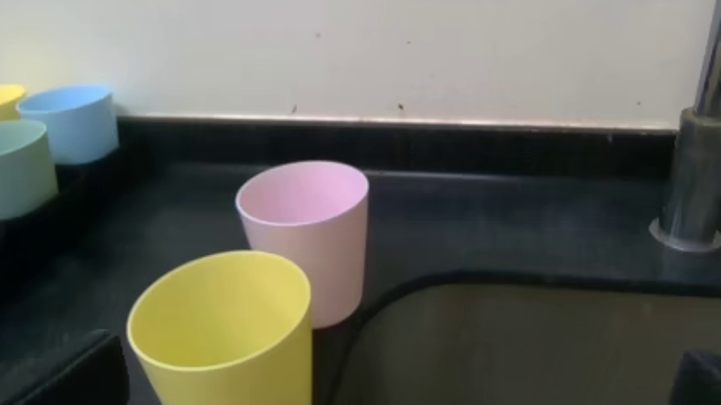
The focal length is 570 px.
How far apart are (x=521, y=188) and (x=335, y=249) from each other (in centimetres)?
22.0

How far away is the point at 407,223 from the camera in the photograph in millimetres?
442

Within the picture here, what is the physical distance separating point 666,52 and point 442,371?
1.033ft

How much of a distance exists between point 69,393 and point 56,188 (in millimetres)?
417

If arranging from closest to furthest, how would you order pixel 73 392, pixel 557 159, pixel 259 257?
pixel 73 392
pixel 259 257
pixel 557 159

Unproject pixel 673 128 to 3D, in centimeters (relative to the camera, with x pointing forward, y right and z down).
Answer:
(45.4, 26.4, -6.2)

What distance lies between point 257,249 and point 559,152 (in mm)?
283

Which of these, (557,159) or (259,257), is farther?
(557,159)

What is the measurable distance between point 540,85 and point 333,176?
8.68 inches

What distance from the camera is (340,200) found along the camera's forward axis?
35.2 cm

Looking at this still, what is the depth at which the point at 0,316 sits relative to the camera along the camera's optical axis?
385 mm

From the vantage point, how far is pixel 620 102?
45.9 cm

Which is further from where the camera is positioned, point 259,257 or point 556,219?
point 556,219

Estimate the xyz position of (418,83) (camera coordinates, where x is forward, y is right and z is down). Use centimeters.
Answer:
(48.9, 5.1, -10.5)

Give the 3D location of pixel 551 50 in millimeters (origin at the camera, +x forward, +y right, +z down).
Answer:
(452, 158, -126)

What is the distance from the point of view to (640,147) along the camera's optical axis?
45.4 centimetres

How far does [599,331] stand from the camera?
331mm

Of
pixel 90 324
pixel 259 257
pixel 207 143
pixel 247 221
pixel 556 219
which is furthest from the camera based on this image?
pixel 207 143

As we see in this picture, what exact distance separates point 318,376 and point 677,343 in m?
0.21

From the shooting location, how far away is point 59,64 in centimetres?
55.9

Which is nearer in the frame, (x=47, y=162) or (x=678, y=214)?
(x=678, y=214)

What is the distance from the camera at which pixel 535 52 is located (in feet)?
1.49

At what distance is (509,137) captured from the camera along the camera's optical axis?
477mm
